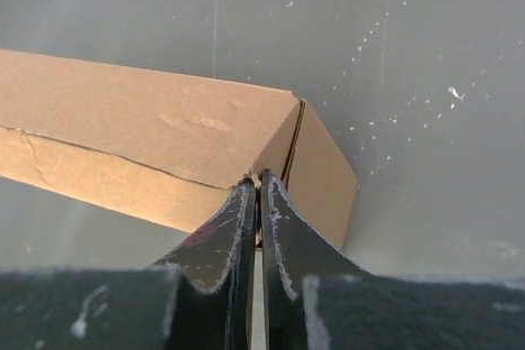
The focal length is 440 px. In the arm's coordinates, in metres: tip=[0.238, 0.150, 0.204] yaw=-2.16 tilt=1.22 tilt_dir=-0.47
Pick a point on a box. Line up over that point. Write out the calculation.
Box: pixel (148, 145)
Spot straight below the gripper: (331, 224)
Error right in the image ~ -0.040 m
Error up in the image ~ 0.014 m
Image right, in the arm's axes = (cos(yaw), sin(yaw)) = (cos(-2.16), sin(-2.16)) = (-0.556, -0.831)
Image up, in the arm's axes = (-sin(yaw), cos(yaw)) = (0.831, -0.556)
Move = error right * image right + error up * image up = -0.040 * (-0.556, -0.831) + 0.014 * (0.831, -0.556) = (0.034, 0.025) m
Goal = tip + move = (0.238, 0.150) + (0.034, 0.025) = (0.272, 0.175) m
Distance to move = sqrt(0.034**2 + 0.025**2) = 0.042 m
Lined up already (within 0.02 m)? 0.042 >= 0.02, so no
